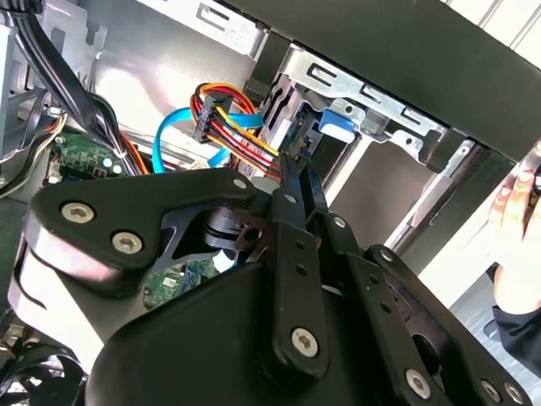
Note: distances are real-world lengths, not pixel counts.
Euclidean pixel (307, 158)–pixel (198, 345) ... 12.4 cm.
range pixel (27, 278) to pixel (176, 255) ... 4.0 cm.
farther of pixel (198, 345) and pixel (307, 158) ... Pixel (307, 158).
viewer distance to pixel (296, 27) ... 12.4 cm.
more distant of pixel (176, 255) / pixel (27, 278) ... Pixel (176, 255).
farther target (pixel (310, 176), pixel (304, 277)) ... Pixel (310, 176).
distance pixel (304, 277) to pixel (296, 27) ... 9.4 cm.
